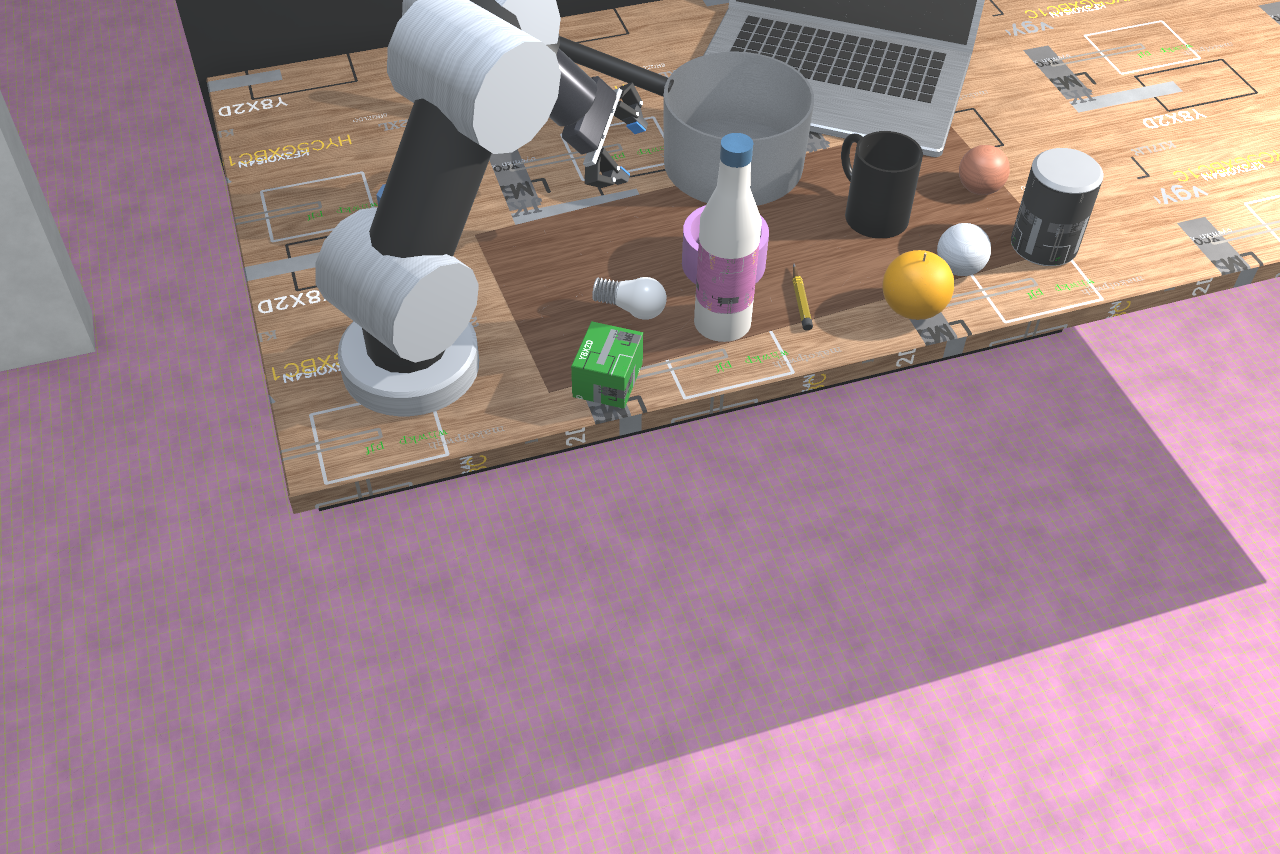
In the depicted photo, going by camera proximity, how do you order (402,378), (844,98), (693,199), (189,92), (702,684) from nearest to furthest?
(402,378) < (693,199) < (844,98) < (702,684) < (189,92)

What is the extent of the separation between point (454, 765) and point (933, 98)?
46.95 inches

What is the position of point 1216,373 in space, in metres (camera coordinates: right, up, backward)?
(1.120, 0.104, -2.603)

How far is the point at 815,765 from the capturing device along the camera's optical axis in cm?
205.3

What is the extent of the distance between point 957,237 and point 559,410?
1.528 feet

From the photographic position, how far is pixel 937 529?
2349 mm

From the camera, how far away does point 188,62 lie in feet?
10.631

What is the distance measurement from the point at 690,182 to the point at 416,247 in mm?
420

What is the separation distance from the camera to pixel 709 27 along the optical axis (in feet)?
5.806

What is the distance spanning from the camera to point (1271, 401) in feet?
8.386

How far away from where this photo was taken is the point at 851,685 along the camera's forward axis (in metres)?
2.144

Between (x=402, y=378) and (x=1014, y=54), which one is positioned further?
(x=1014, y=54)

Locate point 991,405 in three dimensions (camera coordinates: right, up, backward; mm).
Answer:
(667, 41, -2541)

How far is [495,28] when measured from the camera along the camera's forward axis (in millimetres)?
1150

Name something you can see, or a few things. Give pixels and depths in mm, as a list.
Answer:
- pot [721,110]: 1623 mm
- bulb [632,296]: 1382 mm

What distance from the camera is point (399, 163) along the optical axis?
3.952 feet

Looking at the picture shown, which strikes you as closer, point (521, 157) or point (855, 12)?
point (521, 157)

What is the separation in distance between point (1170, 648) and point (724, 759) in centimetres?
76.7
